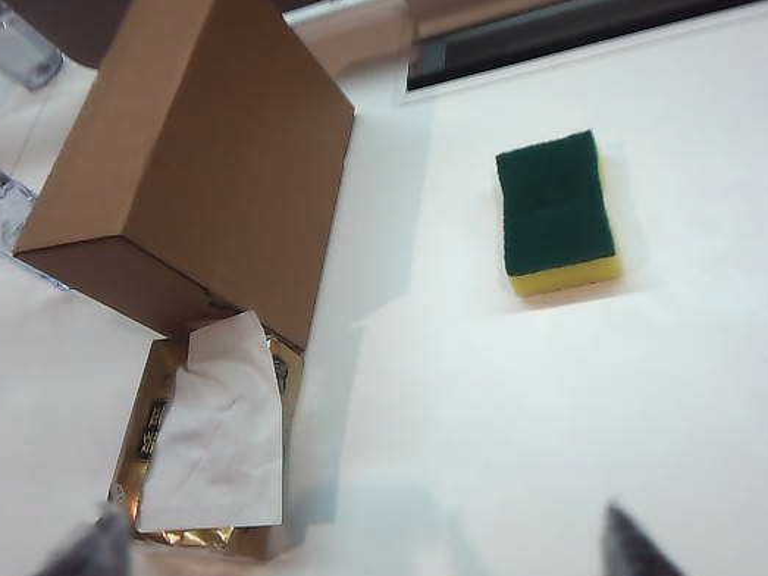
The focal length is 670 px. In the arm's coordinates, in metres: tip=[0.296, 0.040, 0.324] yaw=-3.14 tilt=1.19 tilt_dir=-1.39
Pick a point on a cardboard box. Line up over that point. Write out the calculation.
Cardboard box: pixel (182, 212)
Going straight down, the gripper lands: below the picture
Gap right in the picture ≈ -0.215 m
Gap up in the picture ≈ 0.217 m
Picture right, in the arm's axes = (cos(yaw), sin(yaw)) = (cos(-3.14), sin(-3.14)) = (-1.000, -0.002)
Picture up, in the arm's axes = (-sin(yaw), cos(yaw)) = (0.002, -1.000)
Move = gap right × picture right + gap up × picture up = -0.215 × (-1.000, -0.002) + 0.217 × (0.002, -1.000) = (0.215, -0.217) m
New position = tip + move = (0.296, 0.040) + (0.215, -0.217) = (0.511, -0.177) m
Distance to move = √(0.215² + (-0.217)²) = 0.305 m
Lined up already (within 0.02 m)? 0.305 ≥ 0.02, so no
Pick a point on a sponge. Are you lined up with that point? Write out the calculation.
Sponge: pixel (558, 235)
Going straight down, the gripper lands: below the picture
Gap right in the picture ≈ -0.018 m
Gap up in the picture ≈ 0.228 m
Picture right, in the arm's axes = (cos(yaw), sin(yaw)) = (cos(-3.14), sin(-3.14)) = (-1.000, -0.002)
Picture up, in the arm's axes = (-sin(yaw), cos(yaw)) = (0.002, -1.000)
Move = gap right × picture right + gap up × picture up = -0.018 × (-1.000, -0.002) + 0.228 × (0.002, -1.000) = (0.018, -0.228) m
New position = tip + move = (0.296, 0.040) + (0.018, -0.228) = (0.314, -0.188) m
Distance to move = √(0.018² + (-0.228)²) = 0.229 m
Lined up (within 0.02 m)? 0.229 ≥ 0.02, so no
